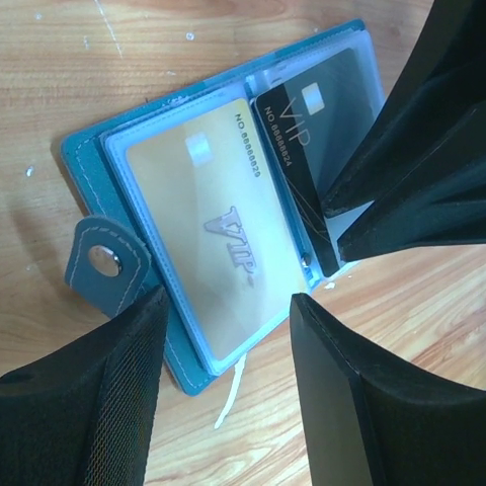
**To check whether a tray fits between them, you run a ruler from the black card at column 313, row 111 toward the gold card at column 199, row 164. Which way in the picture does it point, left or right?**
Left

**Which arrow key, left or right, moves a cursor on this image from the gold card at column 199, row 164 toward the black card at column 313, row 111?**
Right

